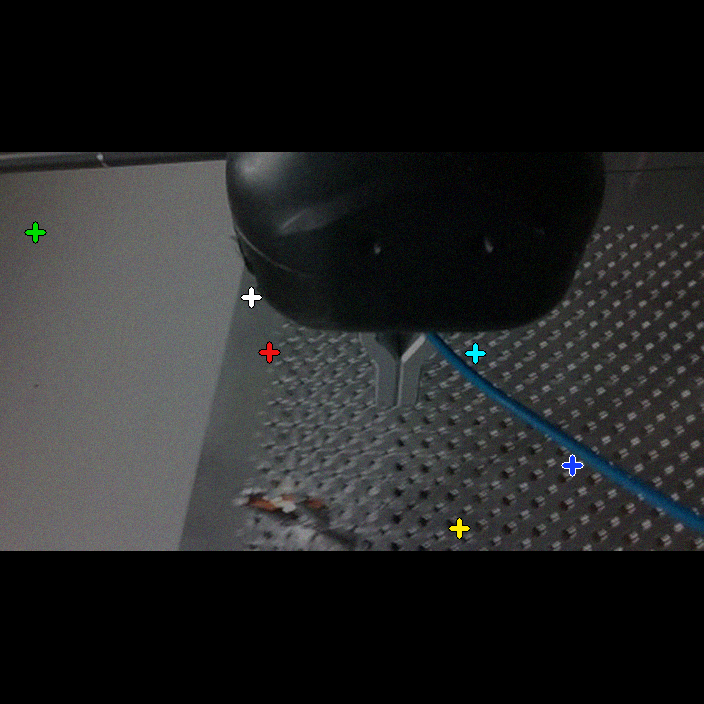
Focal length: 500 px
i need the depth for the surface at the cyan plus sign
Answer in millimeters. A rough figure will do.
427 millimetres, roughly.
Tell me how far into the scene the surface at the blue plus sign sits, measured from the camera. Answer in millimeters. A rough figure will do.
The depth is 376 millimetres.
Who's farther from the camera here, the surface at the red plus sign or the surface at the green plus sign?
I'd go with the surface at the green plus sign.
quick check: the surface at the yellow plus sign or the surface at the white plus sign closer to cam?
The surface at the yellow plus sign, it seems.
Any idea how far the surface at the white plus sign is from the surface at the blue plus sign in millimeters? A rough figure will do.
Roughly 320 millimetres.
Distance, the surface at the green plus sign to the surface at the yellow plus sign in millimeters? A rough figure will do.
Best guess: 598 millimetres.
